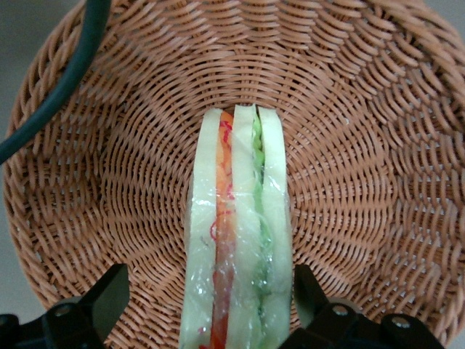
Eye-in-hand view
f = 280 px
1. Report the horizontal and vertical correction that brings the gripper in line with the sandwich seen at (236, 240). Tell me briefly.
Go 1.3 centimeters to the right and 3.0 centimeters up.
